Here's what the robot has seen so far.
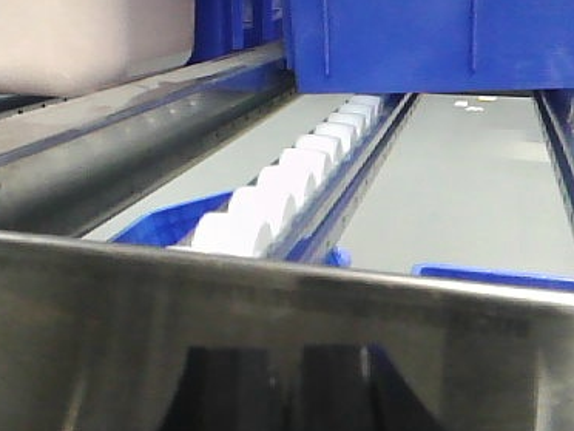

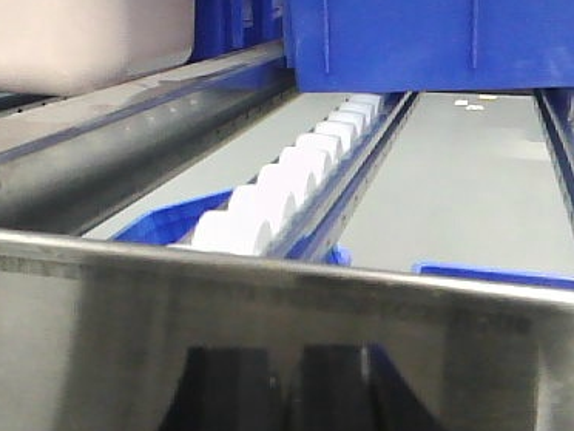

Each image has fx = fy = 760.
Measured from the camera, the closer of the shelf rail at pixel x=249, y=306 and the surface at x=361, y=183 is the shelf rail at pixel x=249, y=306.
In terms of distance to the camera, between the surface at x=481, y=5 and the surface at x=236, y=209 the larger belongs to the surface at x=481, y=5.
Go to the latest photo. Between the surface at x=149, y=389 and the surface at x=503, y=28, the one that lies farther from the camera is the surface at x=503, y=28.
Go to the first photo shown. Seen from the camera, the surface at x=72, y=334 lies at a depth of 15.2 cm.
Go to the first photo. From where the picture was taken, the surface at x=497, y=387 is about 13.2 cm away.
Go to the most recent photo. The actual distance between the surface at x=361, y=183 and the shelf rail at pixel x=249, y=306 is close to 27.5 cm.
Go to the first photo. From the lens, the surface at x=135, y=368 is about 14.8 cm away.
